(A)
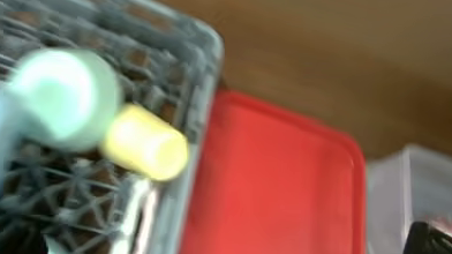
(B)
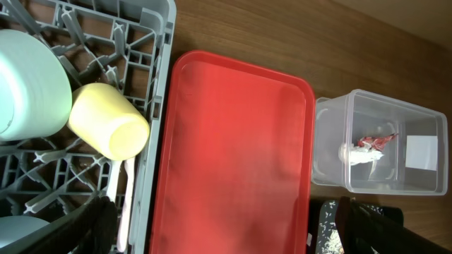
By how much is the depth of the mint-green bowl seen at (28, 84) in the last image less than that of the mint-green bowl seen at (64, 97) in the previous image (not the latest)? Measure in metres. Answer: 0.168 meters.
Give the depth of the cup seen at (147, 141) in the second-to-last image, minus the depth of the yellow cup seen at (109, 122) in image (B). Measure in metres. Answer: 0.157 meters.
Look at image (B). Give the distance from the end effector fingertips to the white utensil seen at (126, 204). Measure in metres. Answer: ~0.269 meters.
